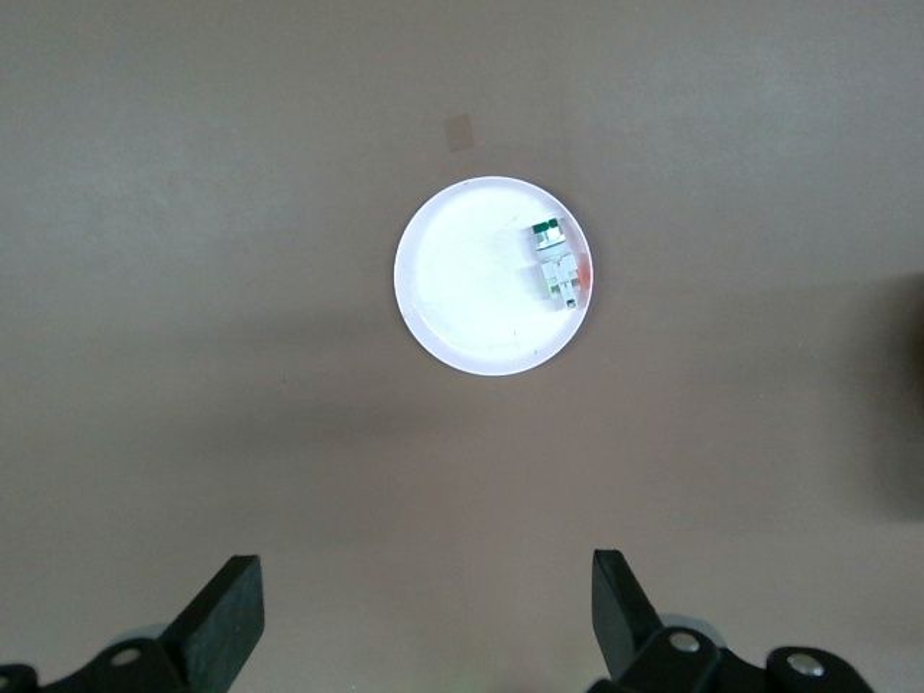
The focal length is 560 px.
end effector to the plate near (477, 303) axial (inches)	15
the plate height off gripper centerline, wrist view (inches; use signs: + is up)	+3
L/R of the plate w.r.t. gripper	right
